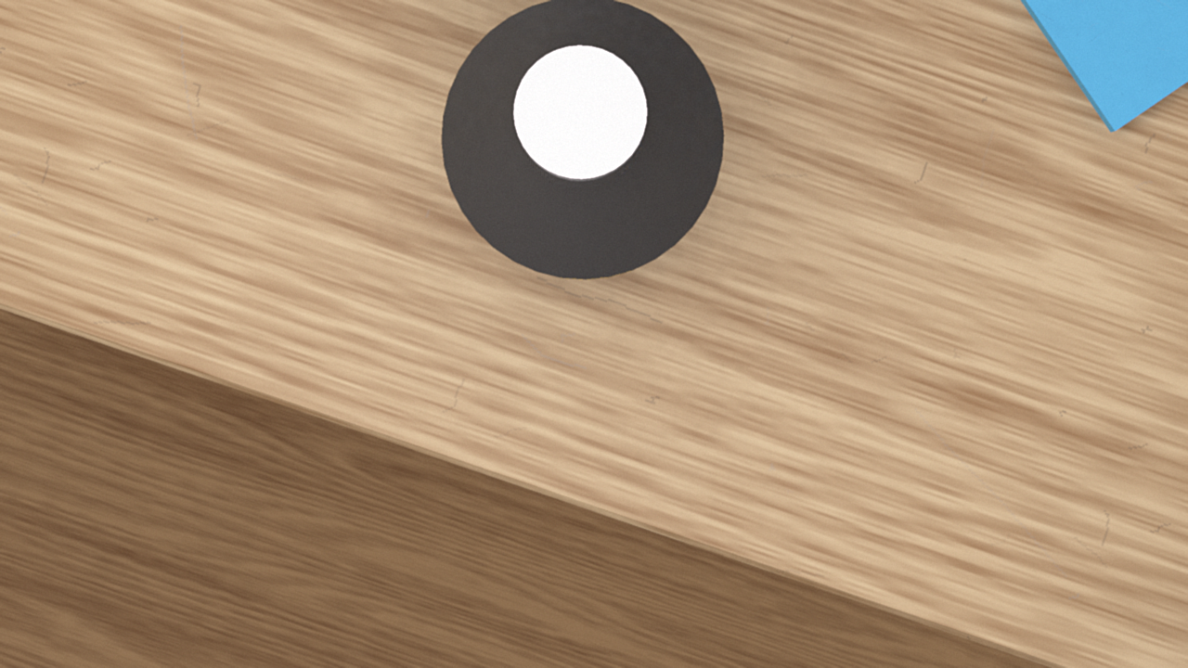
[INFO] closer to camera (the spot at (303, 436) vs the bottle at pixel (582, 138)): bottle at pixel (582, 138)
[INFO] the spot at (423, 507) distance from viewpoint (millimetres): 1845
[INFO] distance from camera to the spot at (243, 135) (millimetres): 926
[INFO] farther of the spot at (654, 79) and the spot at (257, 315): spot at (257, 315)
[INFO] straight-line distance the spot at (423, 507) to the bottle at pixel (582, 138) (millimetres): 1236
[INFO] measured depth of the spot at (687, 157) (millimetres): 717
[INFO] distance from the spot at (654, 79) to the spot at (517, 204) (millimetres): 48
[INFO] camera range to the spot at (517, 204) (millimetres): 710
